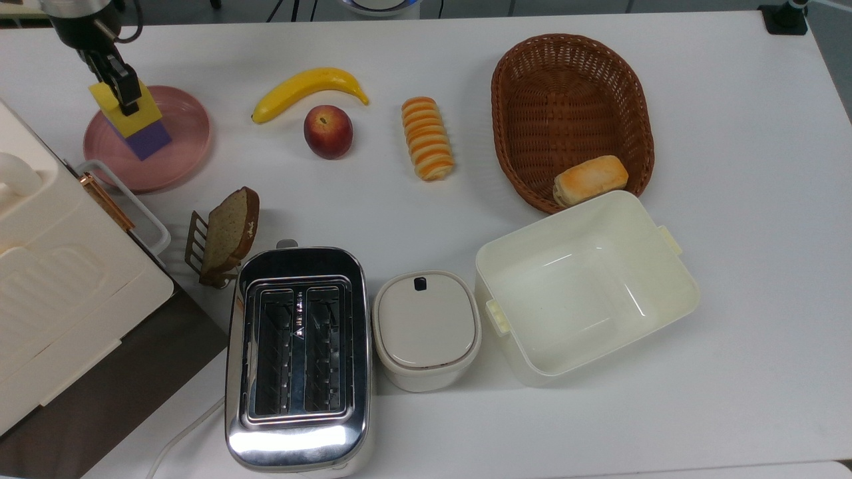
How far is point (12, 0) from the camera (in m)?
0.679
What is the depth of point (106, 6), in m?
0.720
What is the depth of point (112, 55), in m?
0.759
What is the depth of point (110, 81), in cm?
79.0
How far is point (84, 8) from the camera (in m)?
0.685
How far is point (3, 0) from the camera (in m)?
0.678
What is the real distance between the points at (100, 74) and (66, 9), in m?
0.112
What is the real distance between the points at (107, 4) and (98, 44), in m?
0.050
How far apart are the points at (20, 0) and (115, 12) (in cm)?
9.9
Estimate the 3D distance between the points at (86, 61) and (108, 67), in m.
0.063
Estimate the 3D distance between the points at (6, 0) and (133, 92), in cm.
16.7
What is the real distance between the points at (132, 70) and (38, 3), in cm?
12.0
